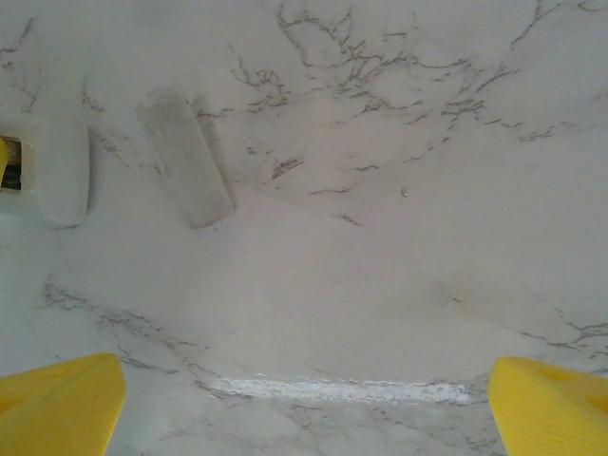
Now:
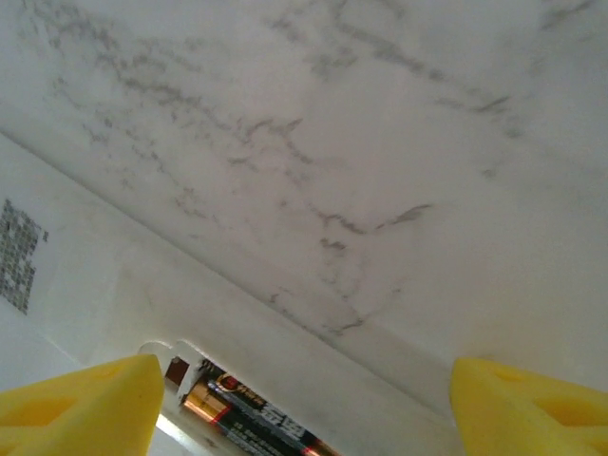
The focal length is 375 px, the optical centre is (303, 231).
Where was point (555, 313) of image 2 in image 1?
[97, 35]
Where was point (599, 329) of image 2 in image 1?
[114, 30]
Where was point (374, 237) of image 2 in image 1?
[19, 48]
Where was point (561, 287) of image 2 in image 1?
[92, 21]
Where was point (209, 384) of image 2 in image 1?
out of view
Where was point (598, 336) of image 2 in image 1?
[115, 34]
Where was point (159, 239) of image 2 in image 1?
out of view
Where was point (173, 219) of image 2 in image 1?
out of view
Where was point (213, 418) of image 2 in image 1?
out of view
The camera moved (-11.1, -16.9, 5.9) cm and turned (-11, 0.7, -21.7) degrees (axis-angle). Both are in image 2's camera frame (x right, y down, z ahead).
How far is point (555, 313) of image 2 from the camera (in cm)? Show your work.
Same point in image 1: (97, 35)
Lens distortion: small
Without the rotation = (97, 35) rotated by (11, -0.7, 21.7) degrees = (175, -147)
Parallax in y = -147 - 313 = -460 px
Pixels from centre = -147 - 231 = -378 px
Depth = (focal length * move down - pixels from centre * move ahead) / parallax = (375 * (-16.9) - (-378) * 5.9) / (-460) = (-6337.5 - (-2230.2)) / (-460) = -4107.3 / (-460) = 8.9 cm
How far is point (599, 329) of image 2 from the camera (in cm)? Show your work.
Same point in image 1: (114, 30)
Lens distortion: small
Without the rotation = (114, 30) rotated by (11, -0.7, 21.7) degrees = (195, -145)
Parallax in y = -145 - 329 = -474 px
Pixels from centre = -145 - 231 = -376 px
Depth = (focal length * move down - pixels from centre * move ahead) / parallax = (375 * (-16.9) - (-376) * 5.9) / (-474) = (-6337.5 - (-2218.4)) / (-474) = -4119.1 / (-474) = 8.7 cm
